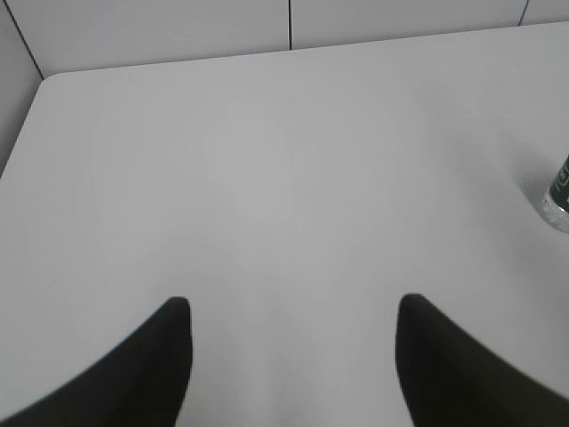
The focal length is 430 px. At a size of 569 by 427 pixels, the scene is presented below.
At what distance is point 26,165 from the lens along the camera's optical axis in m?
0.49

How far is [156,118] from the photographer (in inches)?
21.12

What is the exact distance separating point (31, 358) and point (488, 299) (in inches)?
14.24

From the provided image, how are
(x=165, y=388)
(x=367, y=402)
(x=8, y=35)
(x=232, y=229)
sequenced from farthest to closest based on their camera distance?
(x=8, y=35) → (x=232, y=229) → (x=367, y=402) → (x=165, y=388)

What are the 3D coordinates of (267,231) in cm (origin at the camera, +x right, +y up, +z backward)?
(-1.9, -2.9, -41.3)

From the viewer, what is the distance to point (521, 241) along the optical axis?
0.39 meters

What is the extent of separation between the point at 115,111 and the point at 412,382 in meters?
0.53

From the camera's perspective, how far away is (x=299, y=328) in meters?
0.35

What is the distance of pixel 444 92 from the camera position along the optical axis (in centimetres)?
54.7

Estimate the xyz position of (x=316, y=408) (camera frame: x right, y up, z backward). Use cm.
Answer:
(2.0, -14.3, -30.2)

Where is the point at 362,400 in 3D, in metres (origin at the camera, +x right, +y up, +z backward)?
(0.052, -0.139, -0.305)

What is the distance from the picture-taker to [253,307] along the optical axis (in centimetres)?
36.1

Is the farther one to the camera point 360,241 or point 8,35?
point 8,35

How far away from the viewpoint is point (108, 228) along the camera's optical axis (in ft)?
1.39

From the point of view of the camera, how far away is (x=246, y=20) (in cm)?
62.9

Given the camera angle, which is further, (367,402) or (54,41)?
(54,41)

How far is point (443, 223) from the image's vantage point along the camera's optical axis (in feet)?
1.34

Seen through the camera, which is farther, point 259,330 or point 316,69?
point 316,69

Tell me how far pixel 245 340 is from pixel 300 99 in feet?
1.05

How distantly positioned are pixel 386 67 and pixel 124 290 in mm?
434

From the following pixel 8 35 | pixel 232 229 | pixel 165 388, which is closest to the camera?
pixel 165 388

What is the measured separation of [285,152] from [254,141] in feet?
0.14

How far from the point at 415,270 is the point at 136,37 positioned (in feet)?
1.65
